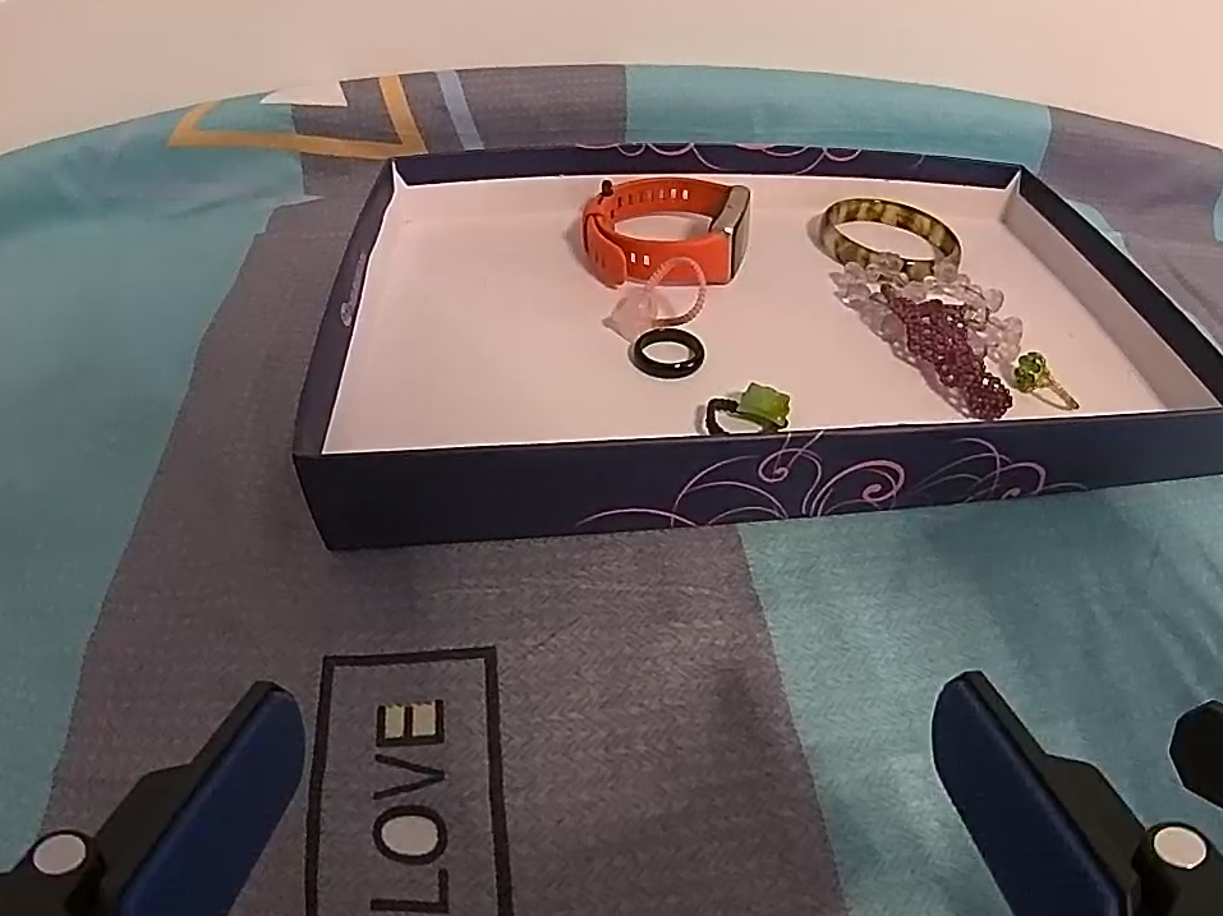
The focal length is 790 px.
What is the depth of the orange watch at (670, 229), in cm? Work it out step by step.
Physical size ≈ 5.9 cm
Opposite edges: (581, 232), (746, 228)
Size in the image = sqrt((746 - 581)^2 + (232 - 228)^2) = 165 px
Distance from the camera = focal length * physical size / size in the image = 790 * 5.9 / 165 = 28.2 cm
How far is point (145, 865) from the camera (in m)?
0.063
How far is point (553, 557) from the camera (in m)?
0.191
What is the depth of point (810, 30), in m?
0.362
